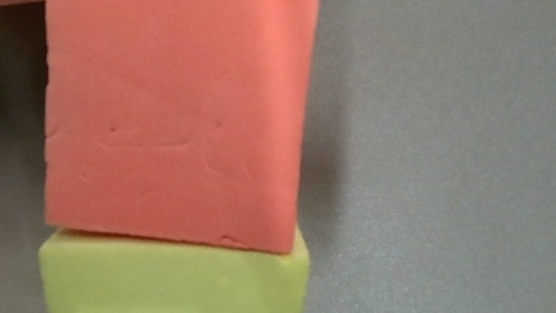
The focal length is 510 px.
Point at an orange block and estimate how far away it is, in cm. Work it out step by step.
Position in the image: (179, 63)
Edges: (47, 97), (303, 112)
Size in pixels = sqrt((303 - 47)^2 + (112 - 97)^2) = 256 px
True size: about 5.3 cm
Depth = focal length * true size / size in pixels = 510 * 5.3 / 256 = 10.6 cm
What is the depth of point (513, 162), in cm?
16.2
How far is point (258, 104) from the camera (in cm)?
10.2
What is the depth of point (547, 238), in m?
0.166
